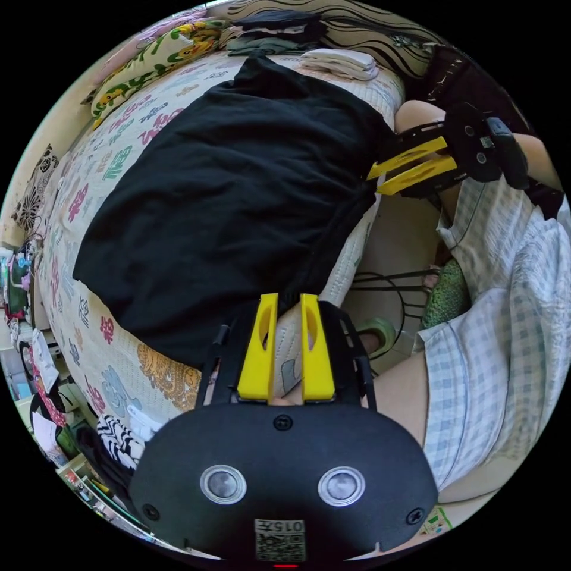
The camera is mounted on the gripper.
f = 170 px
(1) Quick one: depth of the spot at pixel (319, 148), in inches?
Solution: 8.1 in
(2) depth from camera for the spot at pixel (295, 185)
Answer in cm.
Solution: 21.1 cm
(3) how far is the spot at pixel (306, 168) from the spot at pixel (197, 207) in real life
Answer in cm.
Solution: 17.4 cm
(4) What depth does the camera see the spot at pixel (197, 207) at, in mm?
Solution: 212 mm
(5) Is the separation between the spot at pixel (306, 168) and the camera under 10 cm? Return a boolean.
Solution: false
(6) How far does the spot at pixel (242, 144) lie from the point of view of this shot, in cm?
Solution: 20.6 cm
